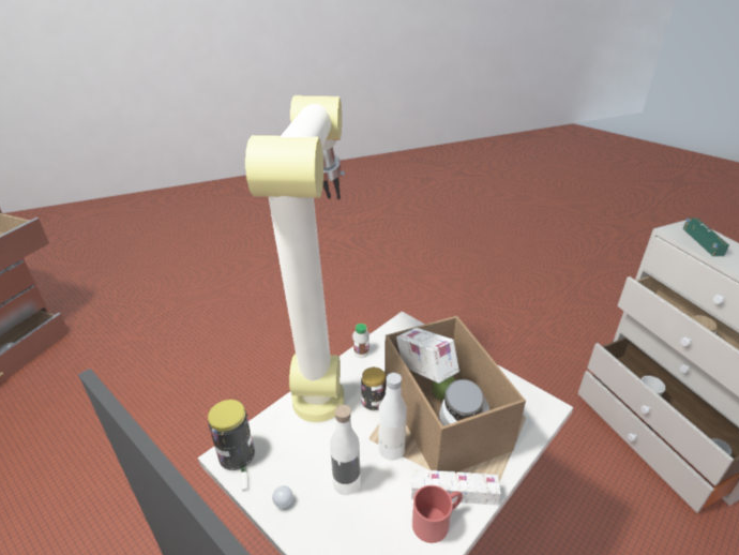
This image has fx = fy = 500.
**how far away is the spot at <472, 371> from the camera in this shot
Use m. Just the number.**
1.2

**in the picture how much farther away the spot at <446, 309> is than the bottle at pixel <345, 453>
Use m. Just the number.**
1.6

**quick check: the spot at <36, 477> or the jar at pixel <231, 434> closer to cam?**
jar at pixel <231, 434>

